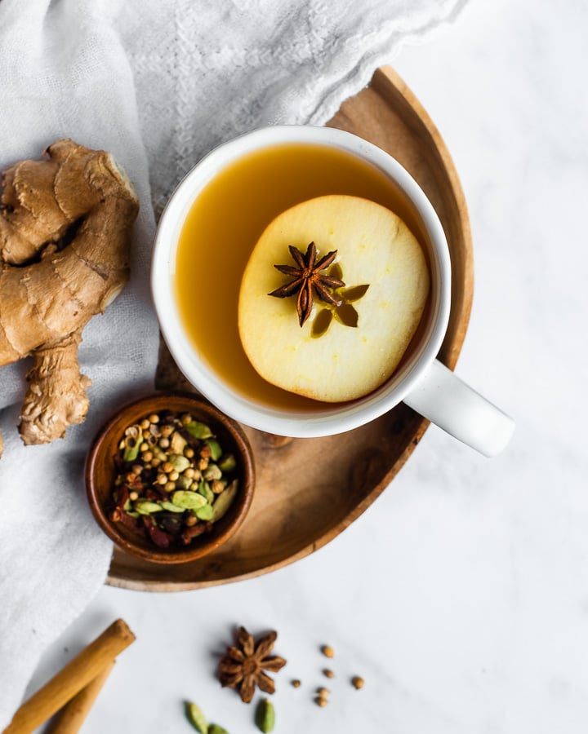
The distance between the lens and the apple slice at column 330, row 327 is 33 centimeters.
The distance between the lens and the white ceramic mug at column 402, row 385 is 33 centimeters.
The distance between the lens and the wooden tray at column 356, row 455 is 39 centimeters.
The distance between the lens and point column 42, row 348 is 36 centimeters.
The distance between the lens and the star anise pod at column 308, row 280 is 32 centimeters.
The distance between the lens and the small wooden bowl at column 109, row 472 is 39 centimeters.
